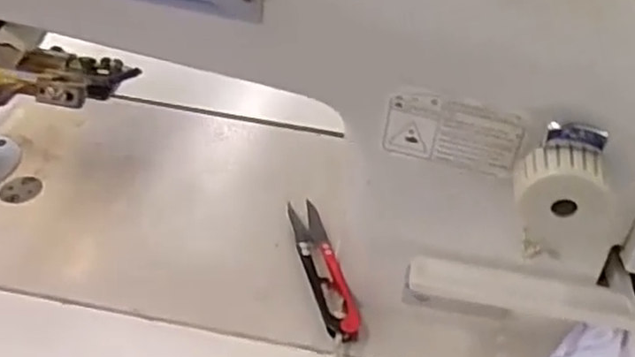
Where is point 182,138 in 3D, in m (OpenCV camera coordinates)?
(-0.095, -0.031, 0.511)

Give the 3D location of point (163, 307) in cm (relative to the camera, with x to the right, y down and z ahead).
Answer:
(-8.3, 7.0, 40.5)

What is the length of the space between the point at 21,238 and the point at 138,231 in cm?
6.5

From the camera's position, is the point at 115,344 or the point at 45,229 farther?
the point at 45,229

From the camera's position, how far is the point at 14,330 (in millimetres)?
398

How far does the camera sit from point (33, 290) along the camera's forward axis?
0.412 metres

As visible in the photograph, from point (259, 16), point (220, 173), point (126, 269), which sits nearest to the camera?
point (259, 16)

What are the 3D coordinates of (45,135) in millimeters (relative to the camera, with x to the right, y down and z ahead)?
(-185, -32, 502)

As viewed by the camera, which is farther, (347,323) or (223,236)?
(223,236)

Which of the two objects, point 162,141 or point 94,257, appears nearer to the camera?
point 94,257

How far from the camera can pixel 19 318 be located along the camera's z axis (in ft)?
1.321

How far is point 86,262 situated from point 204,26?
18.8 cm

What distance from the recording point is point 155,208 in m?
0.464

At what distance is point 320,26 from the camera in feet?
0.952

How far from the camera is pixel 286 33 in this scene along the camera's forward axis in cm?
29.6

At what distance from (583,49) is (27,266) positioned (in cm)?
33.0

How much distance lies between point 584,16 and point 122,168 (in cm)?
33.4

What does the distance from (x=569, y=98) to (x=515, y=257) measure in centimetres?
9.6

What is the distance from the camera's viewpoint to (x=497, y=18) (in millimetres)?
266

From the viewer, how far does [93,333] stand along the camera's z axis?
396 millimetres

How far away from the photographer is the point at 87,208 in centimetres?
46.0

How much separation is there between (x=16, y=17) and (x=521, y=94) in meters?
0.241

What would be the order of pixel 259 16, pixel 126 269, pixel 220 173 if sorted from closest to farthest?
pixel 259 16 → pixel 126 269 → pixel 220 173
